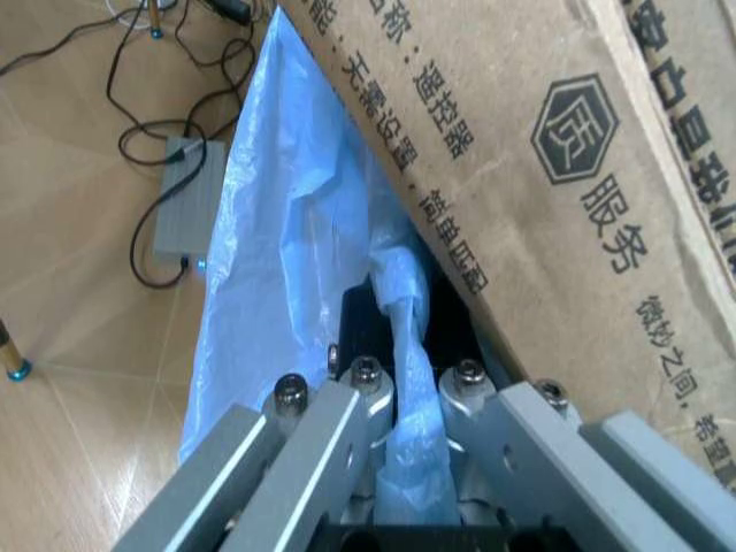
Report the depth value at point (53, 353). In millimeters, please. approx. 711 mm
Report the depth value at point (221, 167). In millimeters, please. approx. 912 mm
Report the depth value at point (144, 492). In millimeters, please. approx. 669 mm
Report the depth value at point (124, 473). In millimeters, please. approx. 671 mm
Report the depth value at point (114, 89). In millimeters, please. approx. 956 mm
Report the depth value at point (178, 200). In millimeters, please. approx. 849 mm
